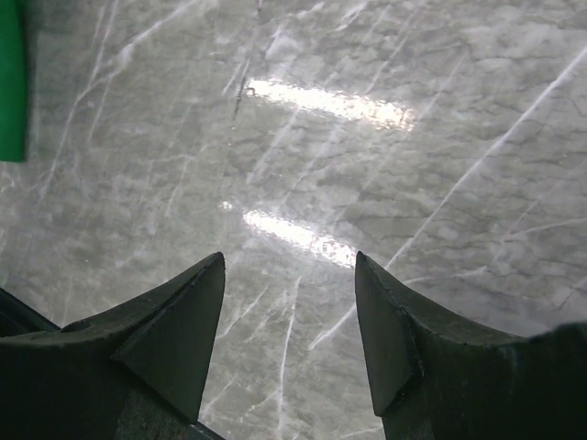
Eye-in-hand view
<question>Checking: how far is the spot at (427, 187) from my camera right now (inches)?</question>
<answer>The depth is 7.8in.</answer>
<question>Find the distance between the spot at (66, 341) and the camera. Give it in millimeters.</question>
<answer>Roughly 59mm from the viewpoint.</answer>
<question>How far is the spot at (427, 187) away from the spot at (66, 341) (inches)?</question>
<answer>It's about 7.1in.</answer>
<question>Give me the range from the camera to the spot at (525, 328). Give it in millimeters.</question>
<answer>About 186mm.</answer>
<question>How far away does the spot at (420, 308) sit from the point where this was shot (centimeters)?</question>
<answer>It's about 8.8cm away.</answer>
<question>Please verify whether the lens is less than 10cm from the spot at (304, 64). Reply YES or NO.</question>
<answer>NO.</answer>
